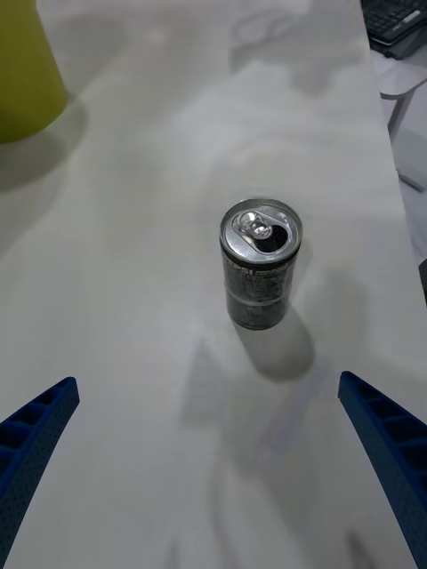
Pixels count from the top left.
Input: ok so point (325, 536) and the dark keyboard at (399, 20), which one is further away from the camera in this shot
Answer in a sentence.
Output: From the camera's viewpoint, the farther of point (325, 536) and the dark keyboard at (399, 20) is the dark keyboard at (399, 20).
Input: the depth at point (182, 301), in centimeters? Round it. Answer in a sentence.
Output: In this image, the depth of point (182, 301) is roughly 32cm.
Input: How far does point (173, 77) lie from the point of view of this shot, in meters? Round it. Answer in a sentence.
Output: Relative to the camera, point (173, 77) sits at a depth of 0.51m.
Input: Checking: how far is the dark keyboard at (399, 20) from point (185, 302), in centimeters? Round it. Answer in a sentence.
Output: As the crow flies, the dark keyboard at (399, 20) to point (185, 302) is 95cm.
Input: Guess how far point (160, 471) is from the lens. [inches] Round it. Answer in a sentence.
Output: From the lens, point (160, 471) is about 10in away.
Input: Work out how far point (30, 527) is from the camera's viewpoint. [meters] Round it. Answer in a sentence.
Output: The range from the camera to point (30, 527) is 0.24m.
